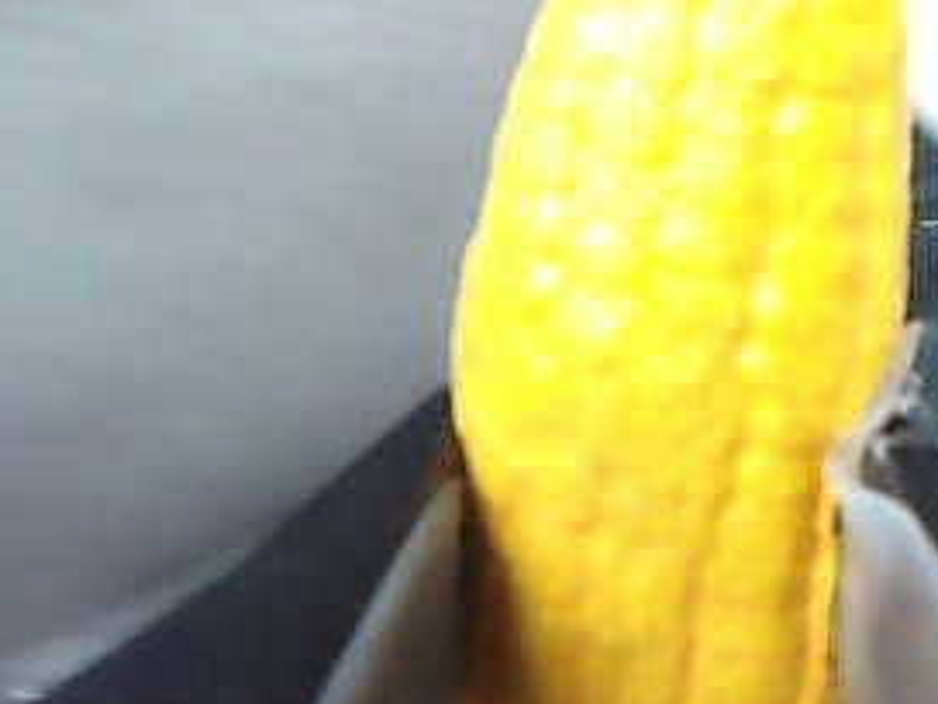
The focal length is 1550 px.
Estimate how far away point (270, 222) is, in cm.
50.5
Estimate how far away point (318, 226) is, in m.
0.505
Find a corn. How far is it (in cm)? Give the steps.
Position in the image: (684, 243)
Edges: (453, 369), (873, 401)
Apparent size = sqrt((873 - 453)**2 + (401 - 369)**2) = 421 px
Real size ~ 3.2 cm
Distance from the camera = focal length * real size / apparent size = 1550 * 3.2 / 421 = 11.8 cm
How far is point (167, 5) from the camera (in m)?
0.582
